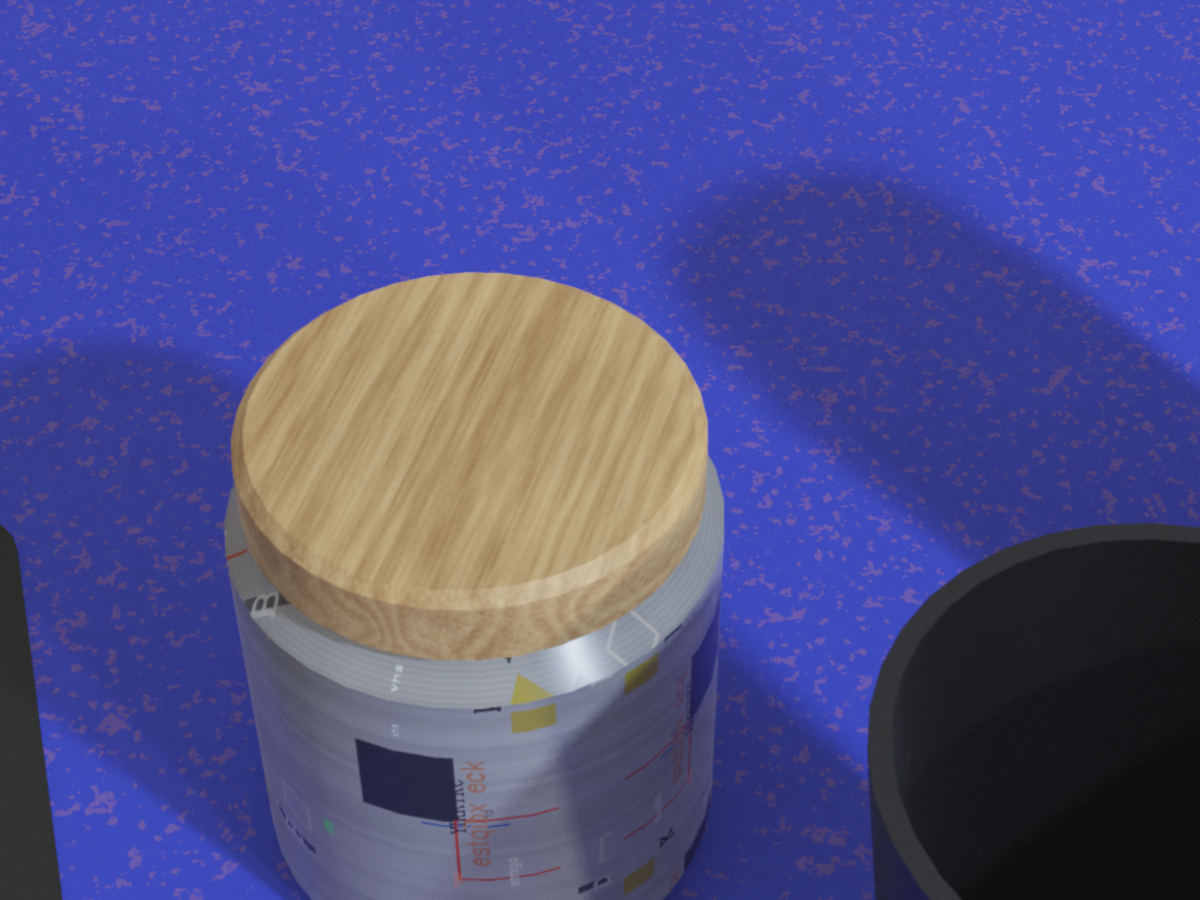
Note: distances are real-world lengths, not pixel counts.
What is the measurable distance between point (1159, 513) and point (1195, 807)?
132mm

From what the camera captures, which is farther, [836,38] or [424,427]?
[836,38]

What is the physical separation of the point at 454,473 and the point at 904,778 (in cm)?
8.0

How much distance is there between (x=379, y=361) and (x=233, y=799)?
0.334ft

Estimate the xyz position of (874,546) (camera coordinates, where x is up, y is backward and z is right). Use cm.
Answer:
(-1.9, -45.8, 5.4)

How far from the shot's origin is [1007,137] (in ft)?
1.805

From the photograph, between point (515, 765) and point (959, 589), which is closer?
point (959, 589)

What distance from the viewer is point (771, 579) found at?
452 mm

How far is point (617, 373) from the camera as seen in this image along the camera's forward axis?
35.4 centimetres

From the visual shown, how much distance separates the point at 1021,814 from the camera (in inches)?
13.52

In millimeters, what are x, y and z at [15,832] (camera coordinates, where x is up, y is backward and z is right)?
(-68, -410, -104)

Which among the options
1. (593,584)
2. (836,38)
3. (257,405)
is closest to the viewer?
(593,584)

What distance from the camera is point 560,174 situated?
54.1 cm

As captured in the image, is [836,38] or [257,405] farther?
[836,38]

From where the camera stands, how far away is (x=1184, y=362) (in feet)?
1.624

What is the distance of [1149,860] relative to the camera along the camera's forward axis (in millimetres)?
350

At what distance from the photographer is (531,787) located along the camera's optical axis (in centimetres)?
34.9

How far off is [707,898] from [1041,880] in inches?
2.67

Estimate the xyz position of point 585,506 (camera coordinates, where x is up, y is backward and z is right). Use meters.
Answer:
(-0.008, -0.334, -0.002)

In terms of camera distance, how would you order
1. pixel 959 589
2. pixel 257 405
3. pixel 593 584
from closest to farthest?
pixel 959 589 < pixel 593 584 < pixel 257 405

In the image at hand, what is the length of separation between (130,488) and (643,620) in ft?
0.541

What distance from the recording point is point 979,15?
585mm

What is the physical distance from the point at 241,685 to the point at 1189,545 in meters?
0.193
